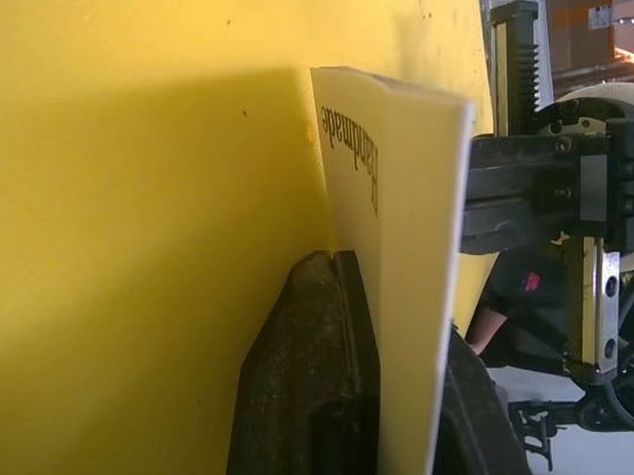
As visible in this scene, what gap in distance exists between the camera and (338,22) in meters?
0.12

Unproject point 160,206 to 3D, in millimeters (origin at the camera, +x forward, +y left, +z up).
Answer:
(70, 24, 5)

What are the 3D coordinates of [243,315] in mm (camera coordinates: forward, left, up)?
(83, 13, -14)

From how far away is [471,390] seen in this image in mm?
62

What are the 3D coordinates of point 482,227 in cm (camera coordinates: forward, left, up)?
(12.2, -4.3, 0.3)

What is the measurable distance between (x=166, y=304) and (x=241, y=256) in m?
0.02

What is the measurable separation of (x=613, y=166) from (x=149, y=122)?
0.12 meters

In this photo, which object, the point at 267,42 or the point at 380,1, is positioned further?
the point at 380,1

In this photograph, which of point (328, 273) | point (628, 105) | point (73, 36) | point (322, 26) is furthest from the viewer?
point (628, 105)

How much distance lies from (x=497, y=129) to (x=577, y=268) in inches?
2.14

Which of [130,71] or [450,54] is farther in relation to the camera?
[450,54]

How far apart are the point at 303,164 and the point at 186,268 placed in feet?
0.13

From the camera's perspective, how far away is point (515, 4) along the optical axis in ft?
0.50

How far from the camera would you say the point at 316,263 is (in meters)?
0.09

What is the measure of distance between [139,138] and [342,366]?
4.4 cm

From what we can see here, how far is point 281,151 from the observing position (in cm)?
9.6

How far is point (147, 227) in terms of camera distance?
68mm

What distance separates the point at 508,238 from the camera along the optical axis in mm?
127

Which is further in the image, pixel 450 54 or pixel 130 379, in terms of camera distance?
pixel 450 54

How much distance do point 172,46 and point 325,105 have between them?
3.1cm

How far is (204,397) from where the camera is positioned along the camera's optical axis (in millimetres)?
75

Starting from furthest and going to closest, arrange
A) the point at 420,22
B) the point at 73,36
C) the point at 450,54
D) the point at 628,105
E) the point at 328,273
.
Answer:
the point at 450,54, the point at 420,22, the point at 628,105, the point at 328,273, the point at 73,36

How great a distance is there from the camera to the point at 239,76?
0.280 feet
